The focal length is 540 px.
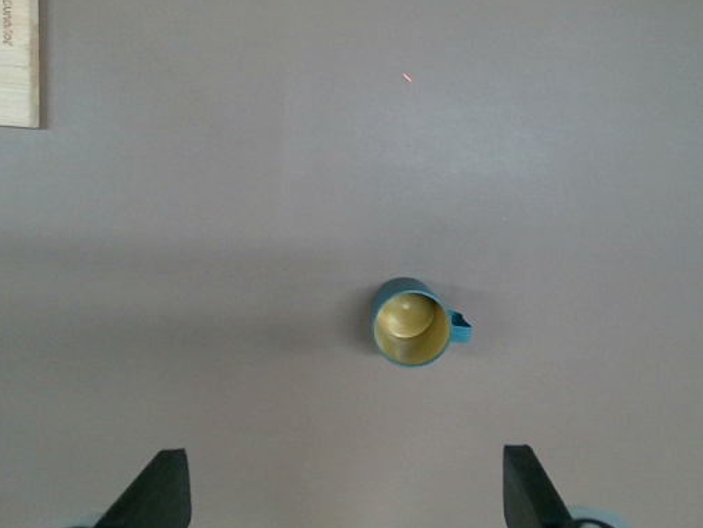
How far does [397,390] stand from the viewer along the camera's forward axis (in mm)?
650

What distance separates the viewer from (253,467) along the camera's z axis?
67.1cm

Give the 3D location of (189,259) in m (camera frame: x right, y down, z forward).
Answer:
(-0.188, -0.006, 0.636)

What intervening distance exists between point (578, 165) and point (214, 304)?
0.46 metres

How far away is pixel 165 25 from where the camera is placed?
0.60 metres

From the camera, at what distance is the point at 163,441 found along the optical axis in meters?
0.67

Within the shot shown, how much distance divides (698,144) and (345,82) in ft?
1.36

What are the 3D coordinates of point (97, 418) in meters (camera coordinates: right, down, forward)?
(-0.310, 0.189, 0.669)

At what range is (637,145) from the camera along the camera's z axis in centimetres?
59.6

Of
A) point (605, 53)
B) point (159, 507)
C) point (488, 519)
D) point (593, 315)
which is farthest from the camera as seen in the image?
point (488, 519)

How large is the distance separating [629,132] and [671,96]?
0.06 m

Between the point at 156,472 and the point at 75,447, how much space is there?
0.64 m

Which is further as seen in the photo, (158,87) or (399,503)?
(399,503)

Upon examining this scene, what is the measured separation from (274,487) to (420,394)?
218mm

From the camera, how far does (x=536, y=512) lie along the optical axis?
0.371 feet

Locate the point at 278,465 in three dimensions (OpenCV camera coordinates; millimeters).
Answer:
(-90, 250, 669)

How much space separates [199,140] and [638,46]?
0.51m

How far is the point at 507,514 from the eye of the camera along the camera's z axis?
146mm

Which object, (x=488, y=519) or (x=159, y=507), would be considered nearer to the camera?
(x=159, y=507)

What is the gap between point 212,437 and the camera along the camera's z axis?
667mm

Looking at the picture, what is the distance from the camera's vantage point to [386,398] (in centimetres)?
65.2

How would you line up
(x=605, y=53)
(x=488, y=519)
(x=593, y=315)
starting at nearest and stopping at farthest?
1. (x=605, y=53)
2. (x=593, y=315)
3. (x=488, y=519)
